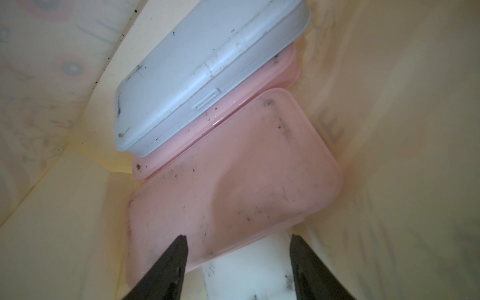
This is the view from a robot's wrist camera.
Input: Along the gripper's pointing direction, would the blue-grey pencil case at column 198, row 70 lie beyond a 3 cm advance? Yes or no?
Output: Yes
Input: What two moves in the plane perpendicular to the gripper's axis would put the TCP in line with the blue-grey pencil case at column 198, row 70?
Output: 3.1 cm left; 8.0 cm up
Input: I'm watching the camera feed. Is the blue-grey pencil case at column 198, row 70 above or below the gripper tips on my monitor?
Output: Above
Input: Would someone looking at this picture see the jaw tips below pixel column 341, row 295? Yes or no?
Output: No
